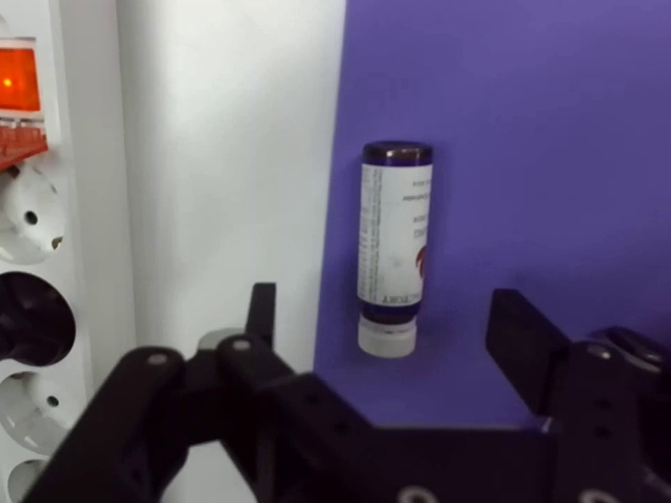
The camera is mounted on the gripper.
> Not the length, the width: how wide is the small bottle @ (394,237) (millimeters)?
Somewhere near 24 millimeters.
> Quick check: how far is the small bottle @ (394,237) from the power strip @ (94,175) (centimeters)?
Straight line: 11.2 centimeters.
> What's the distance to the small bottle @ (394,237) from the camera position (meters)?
Around 0.186 meters.
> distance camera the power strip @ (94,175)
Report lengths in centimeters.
Estimated at 18.8 centimeters.
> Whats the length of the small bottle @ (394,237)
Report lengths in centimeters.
Roughly 8.5 centimeters at its longest.
